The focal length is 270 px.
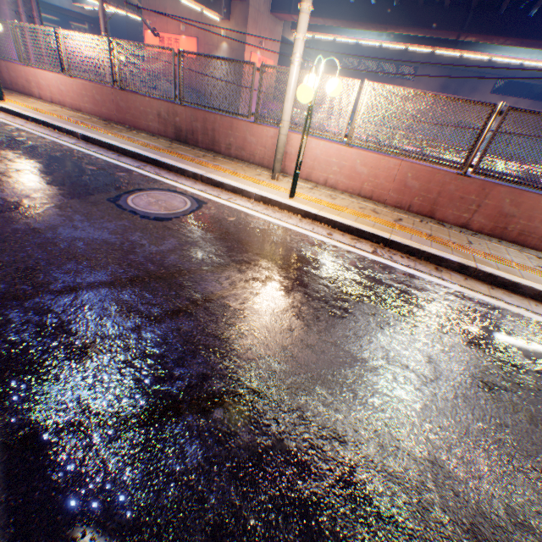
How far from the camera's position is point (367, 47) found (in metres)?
40.0

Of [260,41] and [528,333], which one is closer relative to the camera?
[528,333]

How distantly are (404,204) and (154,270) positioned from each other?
218 inches

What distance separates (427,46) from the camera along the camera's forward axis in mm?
24891

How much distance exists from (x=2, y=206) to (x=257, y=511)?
487 centimetres

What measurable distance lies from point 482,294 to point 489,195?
2.58 m

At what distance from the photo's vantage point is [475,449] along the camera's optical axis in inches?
79.7

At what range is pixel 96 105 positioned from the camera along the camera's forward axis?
363 inches

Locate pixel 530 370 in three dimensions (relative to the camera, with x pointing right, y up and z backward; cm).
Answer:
(273, -105, -285)

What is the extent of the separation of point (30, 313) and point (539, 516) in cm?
403

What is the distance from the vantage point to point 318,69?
43.2 meters

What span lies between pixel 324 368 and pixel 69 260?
2.99 metres

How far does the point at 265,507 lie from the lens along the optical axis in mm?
1524

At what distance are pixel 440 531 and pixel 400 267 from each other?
338 cm

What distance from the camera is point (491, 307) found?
3783mm

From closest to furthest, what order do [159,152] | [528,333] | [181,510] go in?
[181,510] → [528,333] → [159,152]

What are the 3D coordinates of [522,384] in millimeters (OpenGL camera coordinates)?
(2461, -1116, -2656)

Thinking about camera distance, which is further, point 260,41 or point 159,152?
point 260,41

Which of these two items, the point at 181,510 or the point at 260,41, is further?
the point at 260,41

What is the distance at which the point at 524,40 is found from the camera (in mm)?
18672

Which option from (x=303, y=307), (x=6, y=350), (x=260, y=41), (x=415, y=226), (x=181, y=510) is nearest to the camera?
(x=181, y=510)

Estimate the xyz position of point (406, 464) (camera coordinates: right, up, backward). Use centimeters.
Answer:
(92, -132, -185)

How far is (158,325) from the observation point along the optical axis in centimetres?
249
